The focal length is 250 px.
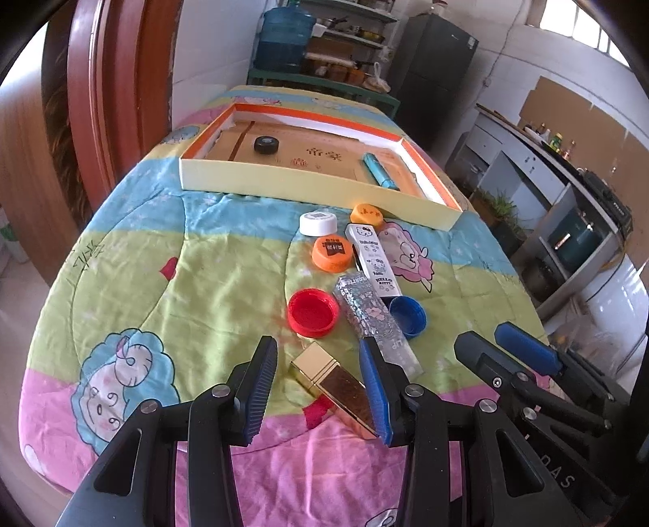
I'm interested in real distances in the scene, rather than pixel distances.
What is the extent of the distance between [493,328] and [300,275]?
0.187 metres

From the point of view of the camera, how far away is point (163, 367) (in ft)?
0.371

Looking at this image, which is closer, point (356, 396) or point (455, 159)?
point (356, 396)

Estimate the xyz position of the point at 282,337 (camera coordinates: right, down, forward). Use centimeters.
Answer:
(-2.3, 3.5, 14.5)

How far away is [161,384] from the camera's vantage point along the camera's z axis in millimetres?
107

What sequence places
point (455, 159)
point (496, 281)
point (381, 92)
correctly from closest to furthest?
point (496, 281), point (381, 92), point (455, 159)

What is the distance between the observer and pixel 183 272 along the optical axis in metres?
0.152

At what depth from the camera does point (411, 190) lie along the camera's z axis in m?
0.312

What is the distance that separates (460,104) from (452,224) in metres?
2.577

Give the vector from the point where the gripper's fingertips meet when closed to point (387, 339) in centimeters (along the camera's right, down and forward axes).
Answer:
(4.0, 0.2, 1.0)

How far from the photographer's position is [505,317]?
8.16 inches

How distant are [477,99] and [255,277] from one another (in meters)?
2.710

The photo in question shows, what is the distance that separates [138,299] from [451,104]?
277.7 cm

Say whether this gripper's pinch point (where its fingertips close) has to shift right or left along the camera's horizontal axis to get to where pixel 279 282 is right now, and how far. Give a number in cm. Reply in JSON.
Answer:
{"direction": "left", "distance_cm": 2.7}

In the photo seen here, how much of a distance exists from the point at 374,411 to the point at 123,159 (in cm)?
40.3

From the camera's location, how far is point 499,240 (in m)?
1.143

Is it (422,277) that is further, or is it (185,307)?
(422,277)

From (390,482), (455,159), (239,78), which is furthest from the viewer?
(455,159)

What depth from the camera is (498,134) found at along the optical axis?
3.382 feet

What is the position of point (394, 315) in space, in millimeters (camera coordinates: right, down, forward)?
(52, 27, 170)

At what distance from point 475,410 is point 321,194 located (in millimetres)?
211

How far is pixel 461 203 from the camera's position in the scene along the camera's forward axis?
1.147 ft

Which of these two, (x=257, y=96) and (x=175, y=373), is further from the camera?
(x=257, y=96)

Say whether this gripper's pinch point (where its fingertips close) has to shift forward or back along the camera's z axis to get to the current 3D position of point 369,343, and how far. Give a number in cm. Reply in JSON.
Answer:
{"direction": "back", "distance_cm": 1.9}

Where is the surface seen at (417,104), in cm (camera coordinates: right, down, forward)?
(92.0, -163.1, 180.2)

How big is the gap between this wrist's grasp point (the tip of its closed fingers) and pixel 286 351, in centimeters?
2.3

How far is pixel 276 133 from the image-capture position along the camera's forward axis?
324 mm
